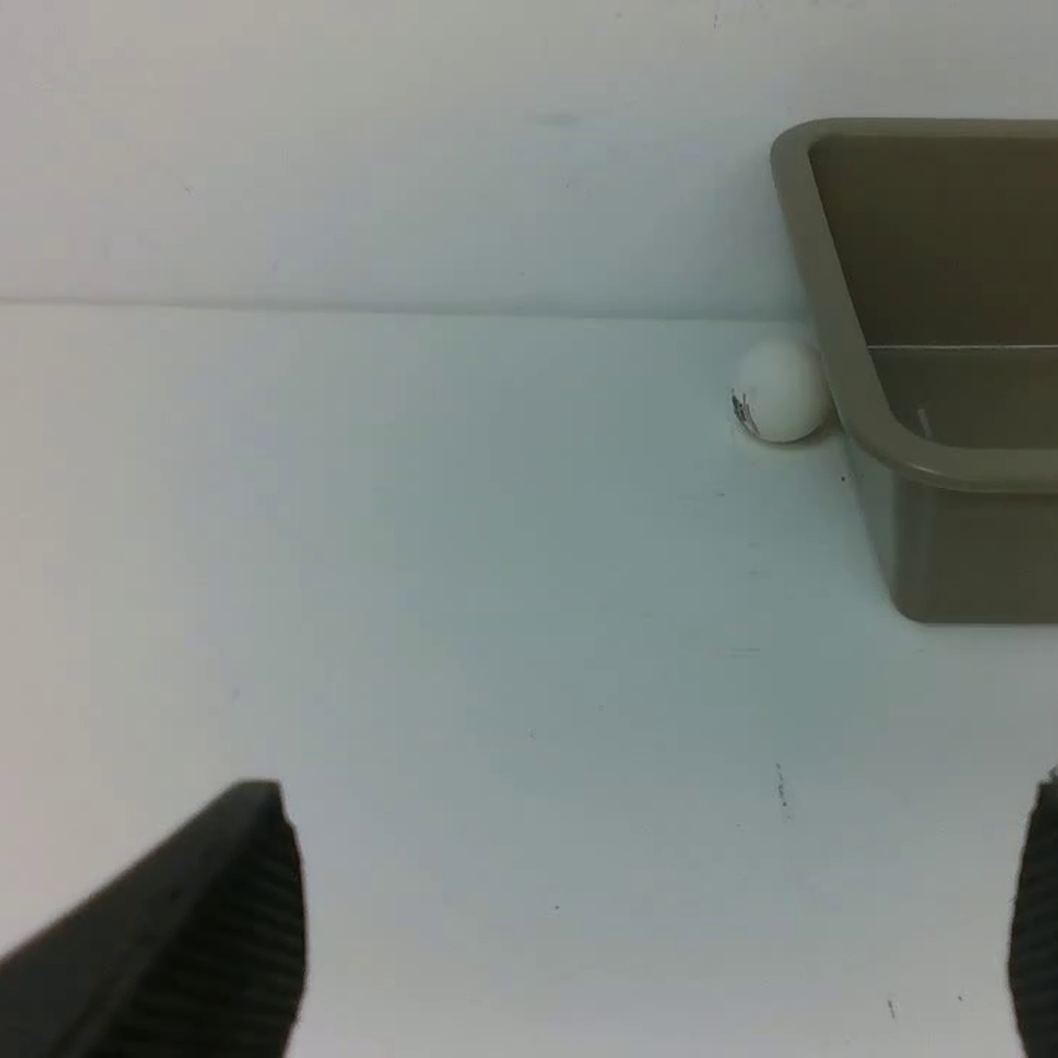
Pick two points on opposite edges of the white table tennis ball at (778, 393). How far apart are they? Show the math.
Physical span ≈ 4.0 cm
Edges: (764, 340), (792, 440)
Apparent span = √((792 − 764)² + (440 − 340)²) = 104 px
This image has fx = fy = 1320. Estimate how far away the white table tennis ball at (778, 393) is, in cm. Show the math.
Distance from the camera = focal length × physical span ÷ apparent span = 1320 × 4.0 ÷ 104 = 50.8 cm
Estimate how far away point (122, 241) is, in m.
0.554
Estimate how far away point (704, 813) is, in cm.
38.9
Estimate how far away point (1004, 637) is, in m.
0.450
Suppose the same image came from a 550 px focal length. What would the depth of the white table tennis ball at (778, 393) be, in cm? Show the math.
Distance from the camera = focal length × physical span ÷ apparent span = 550 × 4.0 ÷ 104 = 21.2 cm
